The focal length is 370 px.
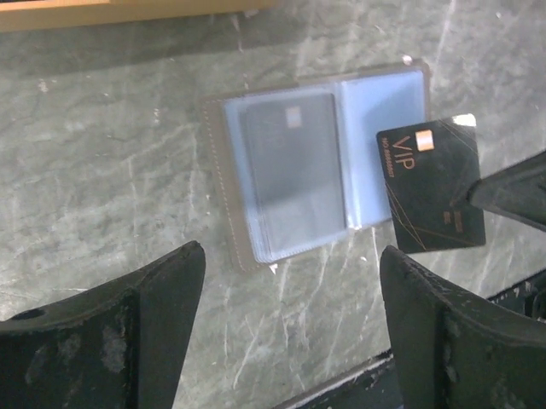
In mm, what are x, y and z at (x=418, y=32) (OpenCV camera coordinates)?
(99, -117, 241)

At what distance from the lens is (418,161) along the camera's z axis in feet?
0.673

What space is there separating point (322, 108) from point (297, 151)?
31 millimetres

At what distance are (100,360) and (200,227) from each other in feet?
0.444

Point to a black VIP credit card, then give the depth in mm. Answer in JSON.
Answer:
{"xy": [432, 187], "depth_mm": 209}

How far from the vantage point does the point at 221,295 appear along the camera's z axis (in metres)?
0.225

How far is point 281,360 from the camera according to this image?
25.4cm

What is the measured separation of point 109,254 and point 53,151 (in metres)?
0.056

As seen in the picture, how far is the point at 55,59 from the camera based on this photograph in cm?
16.9

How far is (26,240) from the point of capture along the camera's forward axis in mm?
180

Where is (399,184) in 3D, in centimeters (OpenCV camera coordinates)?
(7.6, -1.2, 21.4)

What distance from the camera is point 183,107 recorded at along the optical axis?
0.636 feet

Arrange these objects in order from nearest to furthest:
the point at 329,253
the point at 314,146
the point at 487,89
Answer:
the point at 314,146, the point at 329,253, the point at 487,89

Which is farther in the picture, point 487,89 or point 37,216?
point 487,89

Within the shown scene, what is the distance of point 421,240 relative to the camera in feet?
0.737

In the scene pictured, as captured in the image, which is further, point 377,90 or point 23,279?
point 377,90

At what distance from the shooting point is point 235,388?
0.244 metres

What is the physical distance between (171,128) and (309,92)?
82 mm
